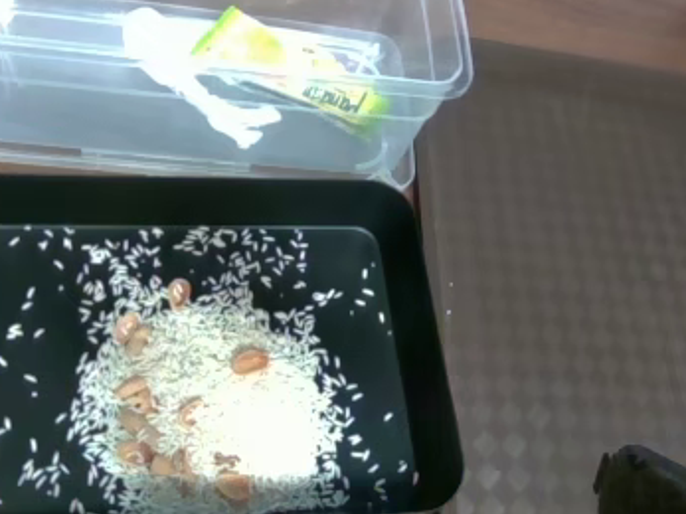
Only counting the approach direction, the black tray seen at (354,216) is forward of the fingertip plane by 304mm.
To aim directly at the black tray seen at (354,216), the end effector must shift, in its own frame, down.
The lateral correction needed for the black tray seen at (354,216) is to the right.
